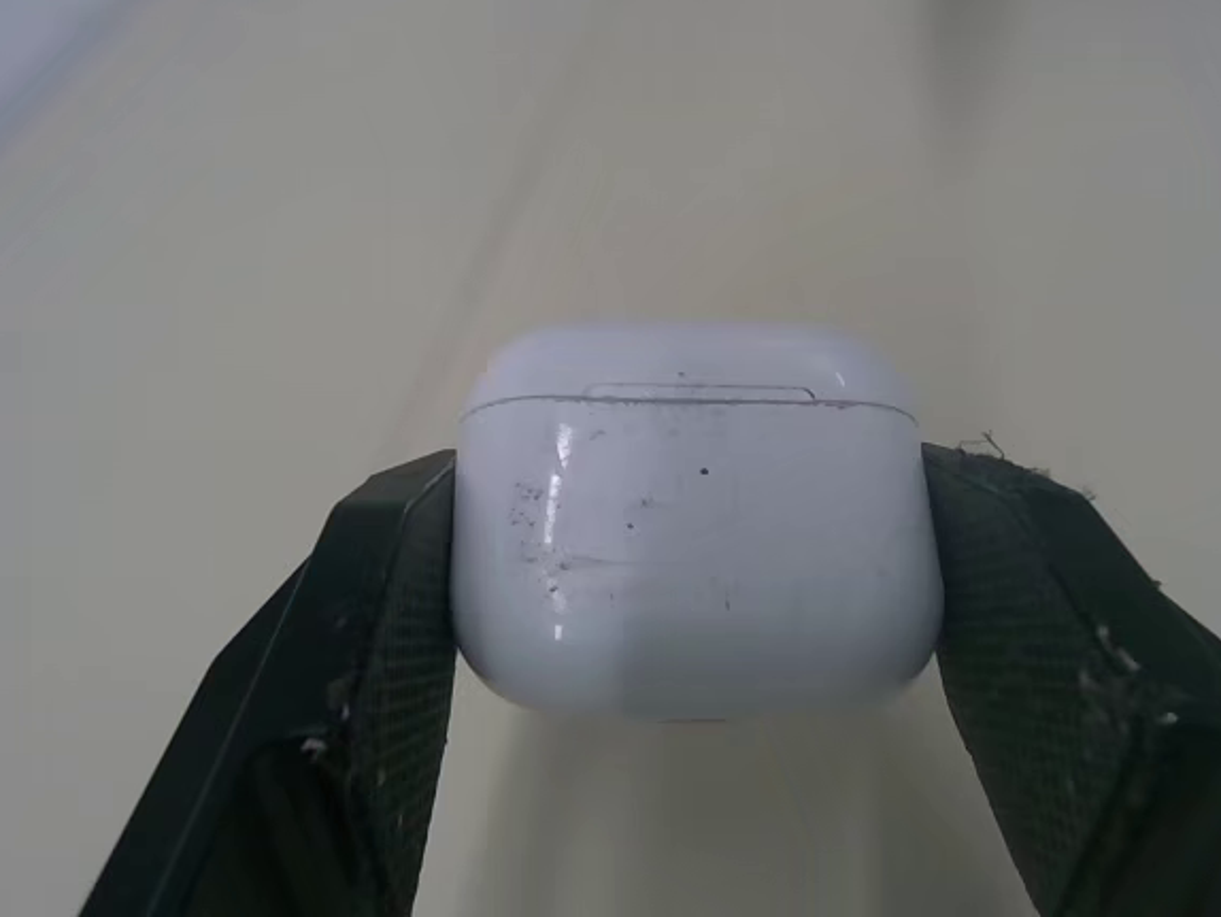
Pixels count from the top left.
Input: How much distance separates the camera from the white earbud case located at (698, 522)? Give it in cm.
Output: 7.9
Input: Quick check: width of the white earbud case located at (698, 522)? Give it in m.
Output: 0.048
